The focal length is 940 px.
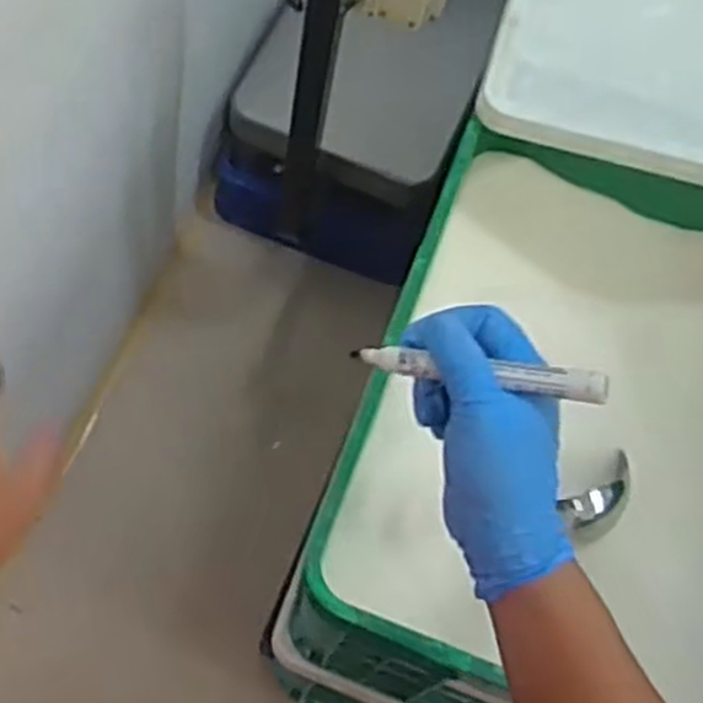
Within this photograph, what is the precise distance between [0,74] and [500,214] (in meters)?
0.60

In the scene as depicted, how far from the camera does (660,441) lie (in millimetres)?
1131

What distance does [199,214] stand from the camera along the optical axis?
5.918 ft

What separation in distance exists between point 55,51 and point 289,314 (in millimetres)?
913

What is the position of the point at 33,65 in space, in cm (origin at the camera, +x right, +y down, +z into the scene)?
(-36.8, -33.2, 105.5)

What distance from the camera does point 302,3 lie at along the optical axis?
3.705ft

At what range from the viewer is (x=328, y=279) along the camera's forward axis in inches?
75.53

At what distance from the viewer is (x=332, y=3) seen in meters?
1.13

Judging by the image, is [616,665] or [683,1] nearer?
[616,665]

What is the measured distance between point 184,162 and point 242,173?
11.0cm

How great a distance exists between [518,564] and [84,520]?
1.46 m

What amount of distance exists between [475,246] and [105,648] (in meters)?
1.14

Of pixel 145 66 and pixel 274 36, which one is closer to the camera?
pixel 145 66

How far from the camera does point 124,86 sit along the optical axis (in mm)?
1274

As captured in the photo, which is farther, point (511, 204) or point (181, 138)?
point (181, 138)

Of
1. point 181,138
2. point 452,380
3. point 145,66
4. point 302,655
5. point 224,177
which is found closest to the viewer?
point 452,380

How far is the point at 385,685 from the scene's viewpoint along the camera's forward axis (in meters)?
1.04

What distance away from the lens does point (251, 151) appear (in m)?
1.68

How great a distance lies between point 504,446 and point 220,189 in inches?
54.94

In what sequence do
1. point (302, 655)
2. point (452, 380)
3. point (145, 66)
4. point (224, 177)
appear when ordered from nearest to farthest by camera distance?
1. point (452, 380)
2. point (302, 655)
3. point (145, 66)
4. point (224, 177)

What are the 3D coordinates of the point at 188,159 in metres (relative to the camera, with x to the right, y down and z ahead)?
(-0.298, -0.352, 1.693)

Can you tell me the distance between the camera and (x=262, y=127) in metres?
1.71

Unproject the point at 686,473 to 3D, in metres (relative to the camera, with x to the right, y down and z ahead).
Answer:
(0.378, 0.139, 1.120)
